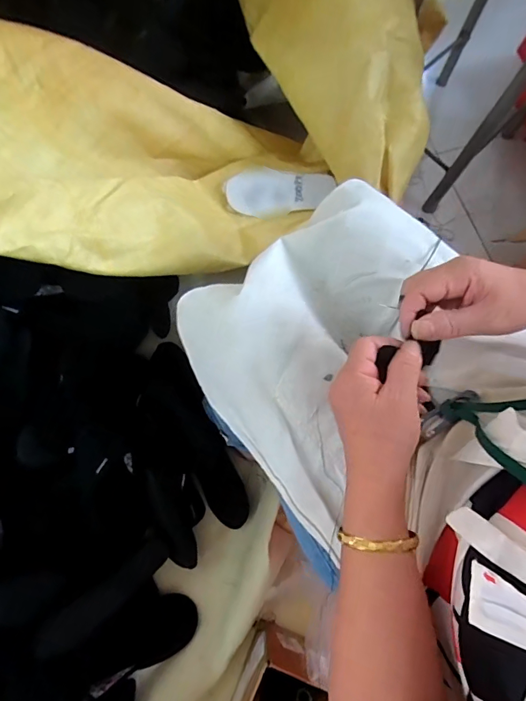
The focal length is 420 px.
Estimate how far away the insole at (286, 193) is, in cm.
76.4
